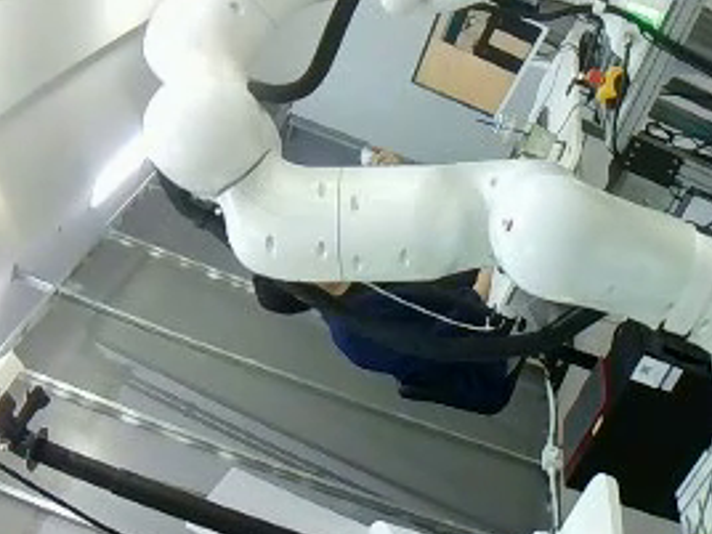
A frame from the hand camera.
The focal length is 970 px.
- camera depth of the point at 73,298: 454.0 cm.
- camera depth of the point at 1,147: 398.9 cm.
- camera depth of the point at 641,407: 237.7 cm.
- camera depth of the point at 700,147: 234.4 cm.
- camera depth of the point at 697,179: 235.9 cm.
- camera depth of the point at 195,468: 405.5 cm.
